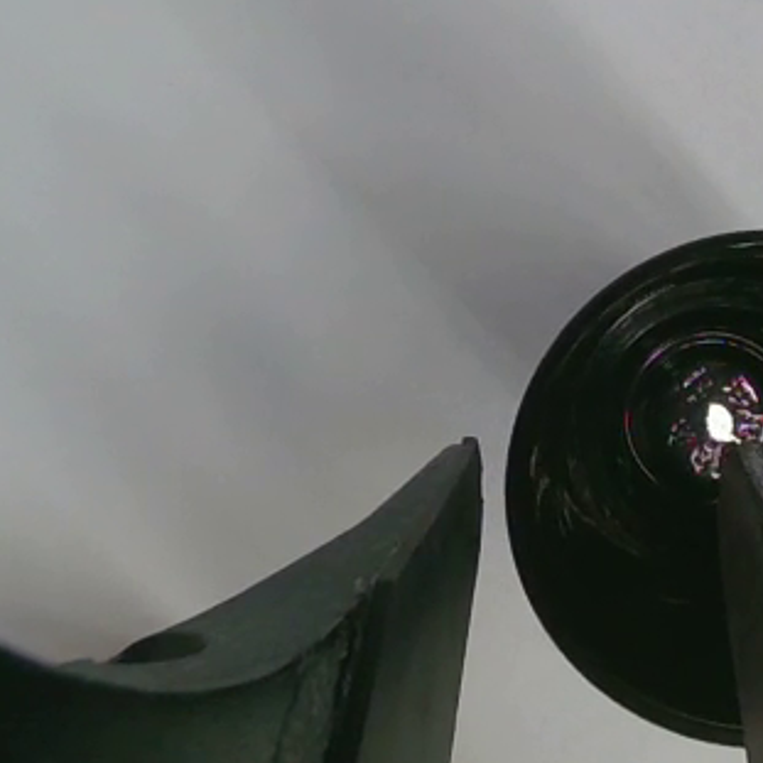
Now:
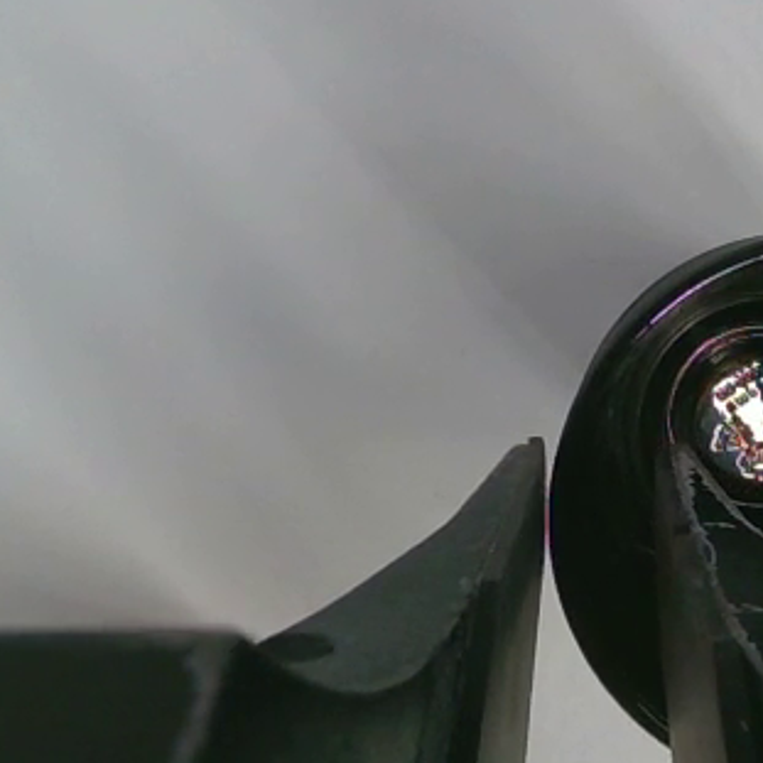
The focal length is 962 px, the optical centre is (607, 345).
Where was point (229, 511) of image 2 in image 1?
[215, 528]
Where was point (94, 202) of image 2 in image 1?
[82, 237]
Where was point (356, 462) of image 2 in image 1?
[336, 477]
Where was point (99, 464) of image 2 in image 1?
[89, 487]
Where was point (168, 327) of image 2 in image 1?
[154, 354]
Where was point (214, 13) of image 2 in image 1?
[194, 57]
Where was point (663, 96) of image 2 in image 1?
[617, 124]
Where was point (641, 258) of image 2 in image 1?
[601, 276]
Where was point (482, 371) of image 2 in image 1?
[453, 387]
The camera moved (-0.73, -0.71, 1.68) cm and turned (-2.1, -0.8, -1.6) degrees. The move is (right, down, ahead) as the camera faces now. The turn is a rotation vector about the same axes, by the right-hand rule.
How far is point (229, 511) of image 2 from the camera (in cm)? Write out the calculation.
Same point in image 1: (215, 528)
Lens distortion: small
Corrected for the turn = (215, 528) rotated by (2.1, 0.8, 1.6) degrees = (228, 480)
Disparity in y = 480 - 511 = -31 px
Pixels from centre = 480 - 345 = 135 px
Depth = (focal length * move down - pixels from centre * move ahead) / disparity = (962 * (-0.71) - 135 * 1.68) / (-31) = (-683.02 - 226.8) / (-31) = -909.82 / (-31) = 29.3 cm
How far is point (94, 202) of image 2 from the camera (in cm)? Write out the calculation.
Same point in image 1: (82, 237)
Lens distortion: small
Corrected for the turn = (82, 237) rotated by (2.1, 0.8, 1.6) degrees = (100, 188)
Disparity in y = 188 - 202 = -14 px
Pixels from centre = 188 - 345 = -157 px
Depth = (focal length * move down - pixels from centre * move ahead) / disparity = (962 * (-0.71) - (-157) * 1.68) / (-14) = (-683.02 - (-263.76)) / (-14) = -419.26 / (-14) = 29.9 cm
